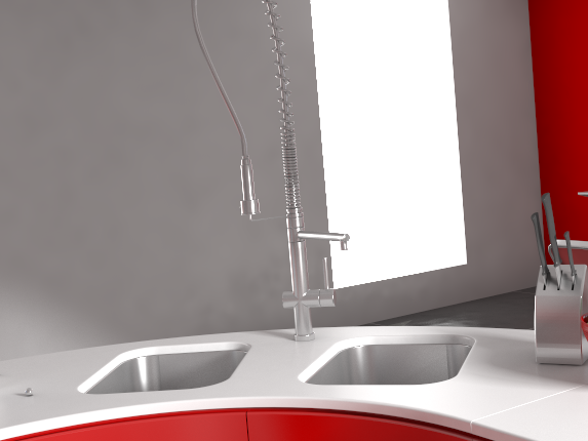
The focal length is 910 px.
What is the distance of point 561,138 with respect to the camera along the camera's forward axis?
740cm

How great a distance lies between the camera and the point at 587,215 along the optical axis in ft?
23.9

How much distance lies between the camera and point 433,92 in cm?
732

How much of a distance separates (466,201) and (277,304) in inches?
74.6

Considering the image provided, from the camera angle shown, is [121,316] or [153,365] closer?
[153,365]

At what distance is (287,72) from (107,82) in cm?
132

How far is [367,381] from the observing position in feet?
6.98

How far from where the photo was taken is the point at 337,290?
21.5 ft

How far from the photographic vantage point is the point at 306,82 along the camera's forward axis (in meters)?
6.36

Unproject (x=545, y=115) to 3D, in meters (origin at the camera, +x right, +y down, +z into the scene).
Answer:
(2.10, -0.88, 7.52)

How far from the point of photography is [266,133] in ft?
20.3

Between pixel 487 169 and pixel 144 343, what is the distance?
546 cm

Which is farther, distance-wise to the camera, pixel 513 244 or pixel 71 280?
pixel 513 244

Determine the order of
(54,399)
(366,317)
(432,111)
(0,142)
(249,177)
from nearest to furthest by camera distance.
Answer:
(54,399)
(249,177)
(0,142)
(366,317)
(432,111)

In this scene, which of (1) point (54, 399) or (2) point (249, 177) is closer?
(1) point (54, 399)

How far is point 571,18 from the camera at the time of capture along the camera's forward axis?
23.6ft

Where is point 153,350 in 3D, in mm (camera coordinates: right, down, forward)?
(-340, 314, 2222)

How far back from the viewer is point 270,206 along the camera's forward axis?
623cm

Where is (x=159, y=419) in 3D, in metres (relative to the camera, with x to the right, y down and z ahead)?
(-0.25, 0.37, 1.71)

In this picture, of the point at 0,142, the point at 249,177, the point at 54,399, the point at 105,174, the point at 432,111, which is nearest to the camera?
the point at 54,399

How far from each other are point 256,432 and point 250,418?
26mm

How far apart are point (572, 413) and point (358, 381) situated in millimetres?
757

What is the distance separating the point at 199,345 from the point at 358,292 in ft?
14.8
